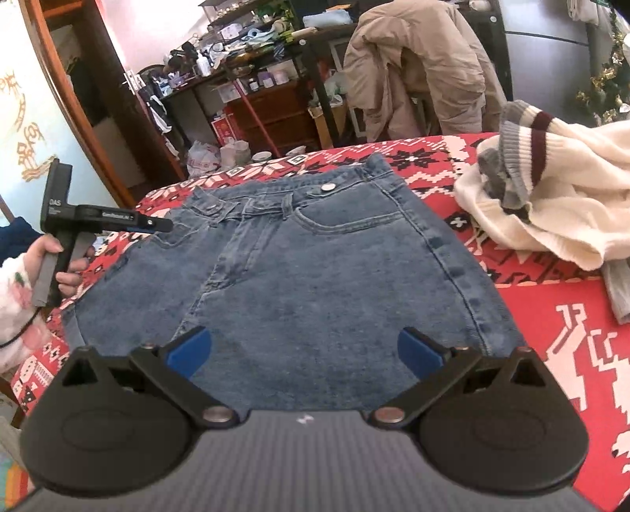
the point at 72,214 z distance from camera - 26cm
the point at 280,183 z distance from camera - 41cm
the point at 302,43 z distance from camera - 113cm
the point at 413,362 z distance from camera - 11cm
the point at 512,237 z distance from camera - 19cm
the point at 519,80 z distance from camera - 87cm
